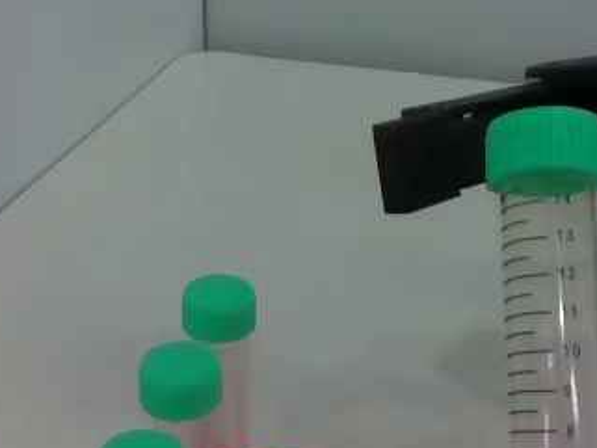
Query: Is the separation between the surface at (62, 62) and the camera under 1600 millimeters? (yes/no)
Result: yes
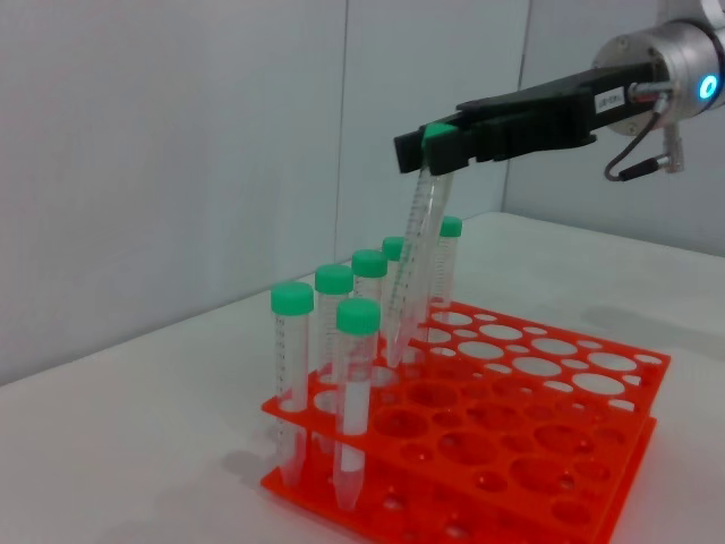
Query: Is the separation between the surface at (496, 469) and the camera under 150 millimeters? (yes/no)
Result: no
